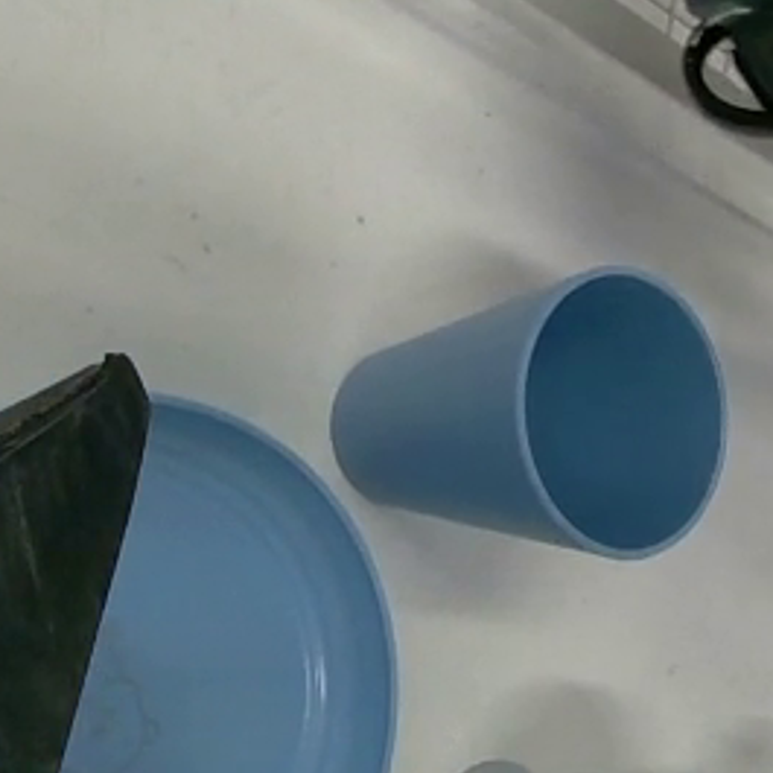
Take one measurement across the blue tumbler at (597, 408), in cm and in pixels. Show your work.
Real span ≈ 12.7 cm
Edge pixels: (372, 356), (722, 437)
Apparent span = sqrt((722 - 372)^2 + (437 - 356)^2) = 359 px
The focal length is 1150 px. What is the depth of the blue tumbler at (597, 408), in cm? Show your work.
Distance from the camera = focal length * real span / apparent span = 1150 * 12.7 / 359 = 40.7 cm
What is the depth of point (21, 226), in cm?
36.6
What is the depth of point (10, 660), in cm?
11.1
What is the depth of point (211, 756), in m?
0.37
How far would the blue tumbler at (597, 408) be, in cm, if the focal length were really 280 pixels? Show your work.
Distance from the camera = focal length * real span / apparent span = 280 * 12.7 / 359 = 9.9 cm
